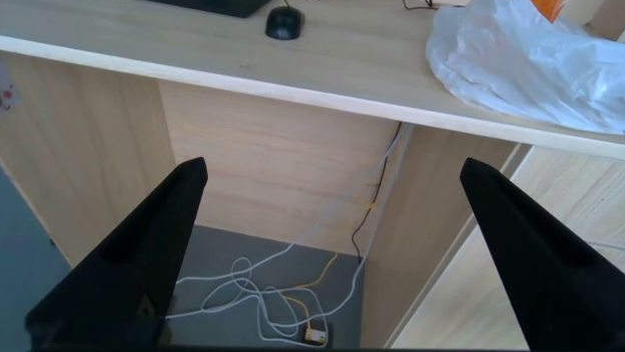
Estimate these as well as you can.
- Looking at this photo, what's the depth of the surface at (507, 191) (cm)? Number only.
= 11.0
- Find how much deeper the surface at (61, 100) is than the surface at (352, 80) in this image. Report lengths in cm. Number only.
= 23.8
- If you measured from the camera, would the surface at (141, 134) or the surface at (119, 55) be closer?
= surface at (119, 55)
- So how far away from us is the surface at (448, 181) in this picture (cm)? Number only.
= 58.2
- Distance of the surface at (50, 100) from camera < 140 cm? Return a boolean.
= true
